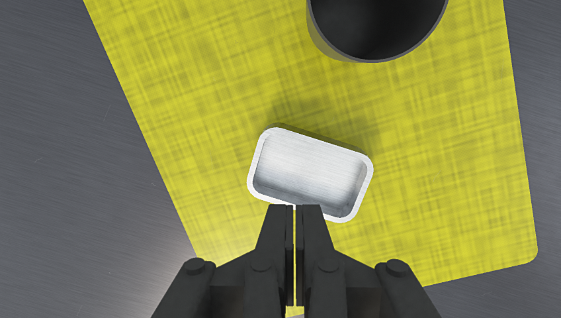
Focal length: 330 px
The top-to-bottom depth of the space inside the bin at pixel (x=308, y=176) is 1.8 cm.
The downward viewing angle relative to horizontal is 73 deg.
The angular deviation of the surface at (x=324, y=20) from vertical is 90 deg.
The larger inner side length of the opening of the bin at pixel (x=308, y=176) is 8.7 cm.
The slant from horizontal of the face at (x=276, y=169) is 0 deg.
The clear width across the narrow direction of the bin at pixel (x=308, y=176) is 5.4 cm.
